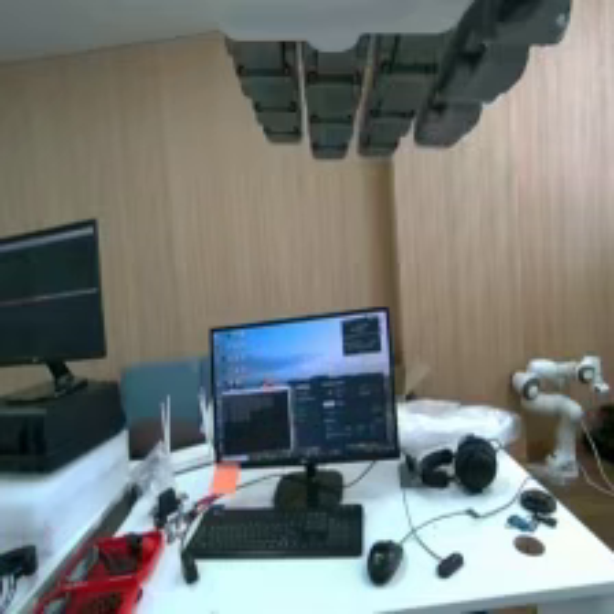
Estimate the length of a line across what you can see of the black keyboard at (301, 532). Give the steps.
Physical size ≈ 42.6 cm
Opposite edges: (195, 534), (360, 531)
Size in pixels = sqrt((360 - 195)^2 + (534 - 531)^2) = 165 px
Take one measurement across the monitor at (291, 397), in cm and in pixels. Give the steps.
Physical size ≈ 53.0 cm
Opposite edges: (216, 406), (393, 386)
Size in pixels = sqrt((393 - 216)^2 + (406 - 386)^2) = 178 px
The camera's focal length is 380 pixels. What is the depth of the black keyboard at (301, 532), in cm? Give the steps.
Distance = focal length * physical size / size in pixels = 380 * 42.6 / 165 = 98.1 cm
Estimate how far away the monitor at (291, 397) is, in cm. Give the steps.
Distance = focal length * physical size / size in pixels = 380 * 53.0 / 178 = 113.1 cm
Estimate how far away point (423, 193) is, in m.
2.542
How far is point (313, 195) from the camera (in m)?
2.822
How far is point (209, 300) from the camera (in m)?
2.858
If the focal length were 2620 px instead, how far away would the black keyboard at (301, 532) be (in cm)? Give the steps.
Distance = focal length * physical size / size in pixels = 2620 * 42.6 / 165 = 676.4 cm
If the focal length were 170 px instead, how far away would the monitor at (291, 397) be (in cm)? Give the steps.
Distance = focal length * physical size / size in pixels = 170 * 53.0 / 178 = 50.6 cm
